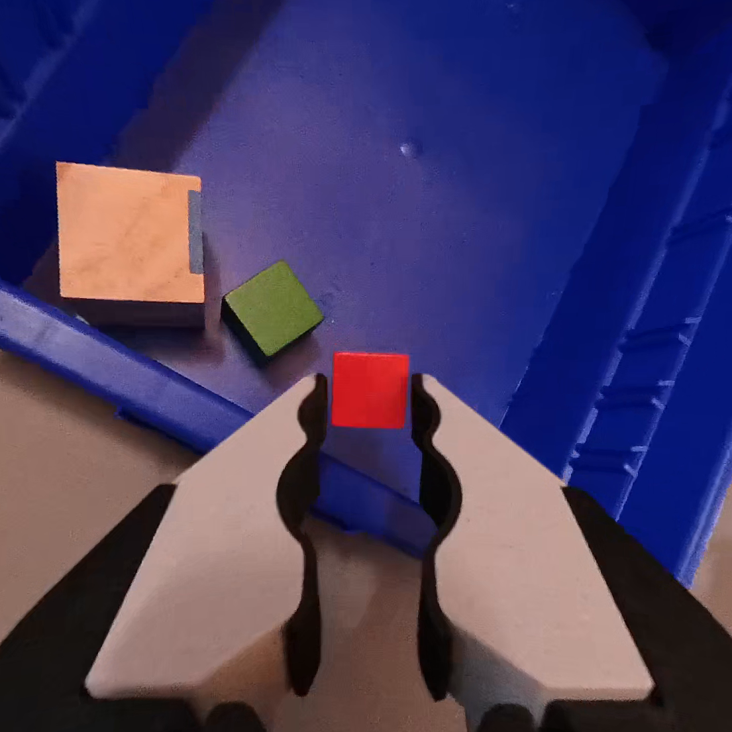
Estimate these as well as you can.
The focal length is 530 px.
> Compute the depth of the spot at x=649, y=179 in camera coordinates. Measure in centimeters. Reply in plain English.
From the viewpoint of this photo, the spot at x=649, y=179 is 23.9 cm away.
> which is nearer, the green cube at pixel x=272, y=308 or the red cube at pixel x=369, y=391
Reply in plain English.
In the comparison between the green cube at pixel x=272, y=308 and the red cube at pixel x=369, y=391, the closer to the camera is the red cube.
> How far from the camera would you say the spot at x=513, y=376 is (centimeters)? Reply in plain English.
The photo places the spot at x=513, y=376 at a depth of 23.8 cm.
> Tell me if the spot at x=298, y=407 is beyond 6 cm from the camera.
yes
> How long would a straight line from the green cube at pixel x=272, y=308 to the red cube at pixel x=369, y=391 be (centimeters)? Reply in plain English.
As the crow flies, the green cube at pixel x=272, y=308 to the red cube at pixel x=369, y=391 is 5.8 cm.
